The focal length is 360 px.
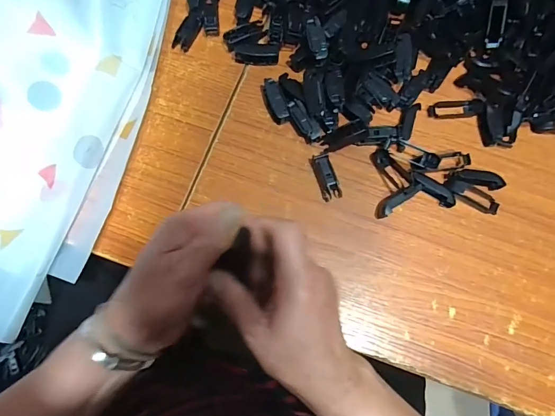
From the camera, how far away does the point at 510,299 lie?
0.350 meters

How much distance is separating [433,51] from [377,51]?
2.95 inches

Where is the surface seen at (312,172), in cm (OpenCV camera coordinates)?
(3.6, -3.7, 38.0)

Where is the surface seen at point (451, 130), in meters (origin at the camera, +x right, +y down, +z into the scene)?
(0.189, -0.084, 0.396)

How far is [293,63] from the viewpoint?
0.403m

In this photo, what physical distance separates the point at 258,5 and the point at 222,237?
0.310m

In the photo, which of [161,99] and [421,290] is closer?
[421,290]

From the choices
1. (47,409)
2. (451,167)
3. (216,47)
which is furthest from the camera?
(216,47)

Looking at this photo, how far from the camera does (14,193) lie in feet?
1.157

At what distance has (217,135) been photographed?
0.387 m

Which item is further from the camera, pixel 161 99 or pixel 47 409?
pixel 161 99

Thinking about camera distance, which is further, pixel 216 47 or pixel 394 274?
pixel 216 47

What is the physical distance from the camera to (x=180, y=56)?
0.414 m

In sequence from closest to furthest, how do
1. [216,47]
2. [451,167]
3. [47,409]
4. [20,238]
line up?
[47,409] < [20,238] < [451,167] < [216,47]

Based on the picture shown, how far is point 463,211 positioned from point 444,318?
0.360 ft

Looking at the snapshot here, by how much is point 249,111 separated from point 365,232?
0.178 m

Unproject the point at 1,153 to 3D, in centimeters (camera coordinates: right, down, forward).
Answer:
(-27.2, -5.3, 35.9)

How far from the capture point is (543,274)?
0.356m

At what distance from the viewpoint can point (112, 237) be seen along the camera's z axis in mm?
358

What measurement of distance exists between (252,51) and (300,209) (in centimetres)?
18.4

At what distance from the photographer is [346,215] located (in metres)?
0.370

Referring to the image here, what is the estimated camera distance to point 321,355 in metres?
0.249

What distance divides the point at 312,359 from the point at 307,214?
0.505 feet
